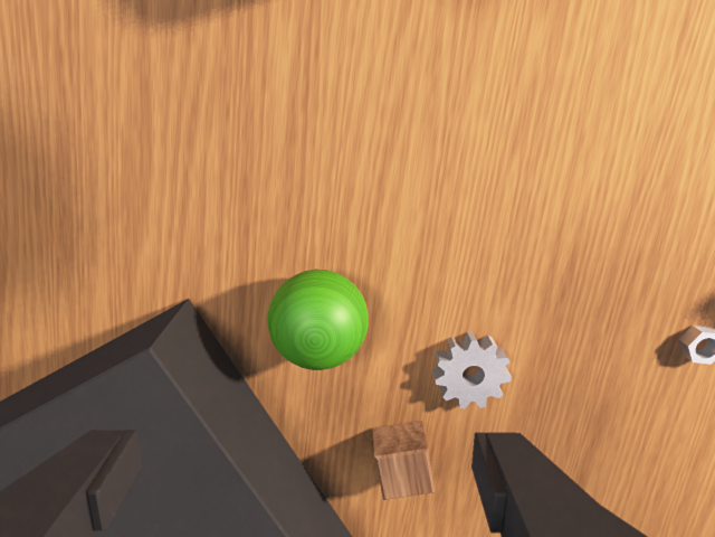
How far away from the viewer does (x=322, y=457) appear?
235 mm

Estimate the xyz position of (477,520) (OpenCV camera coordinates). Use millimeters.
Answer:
(53, 112, 246)

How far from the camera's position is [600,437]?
0.234 metres

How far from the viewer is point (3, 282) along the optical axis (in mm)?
210

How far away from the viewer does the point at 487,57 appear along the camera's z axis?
0.188m

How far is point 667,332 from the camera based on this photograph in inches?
8.66

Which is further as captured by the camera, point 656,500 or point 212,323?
point 656,500

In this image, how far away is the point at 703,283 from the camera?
21.4cm

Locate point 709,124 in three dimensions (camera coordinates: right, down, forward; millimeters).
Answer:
(124, -51, 196)

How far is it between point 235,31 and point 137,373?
11.5 cm

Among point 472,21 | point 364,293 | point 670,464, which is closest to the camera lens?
point 472,21

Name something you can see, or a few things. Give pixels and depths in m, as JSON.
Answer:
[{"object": "gear", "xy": [466, 358], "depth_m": 0.213}, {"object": "nut", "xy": [694, 339], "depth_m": 0.214}, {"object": "ball", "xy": [317, 319], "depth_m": 0.180}, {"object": "cube", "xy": [402, 460], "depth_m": 0.212}]

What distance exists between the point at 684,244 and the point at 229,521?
19.3 cm

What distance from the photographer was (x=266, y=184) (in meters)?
0.200

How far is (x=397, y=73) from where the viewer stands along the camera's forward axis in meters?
0.190

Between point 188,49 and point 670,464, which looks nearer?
point 188,49

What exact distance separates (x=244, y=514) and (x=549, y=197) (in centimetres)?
15.5

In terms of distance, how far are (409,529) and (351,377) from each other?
8.0 centimetres
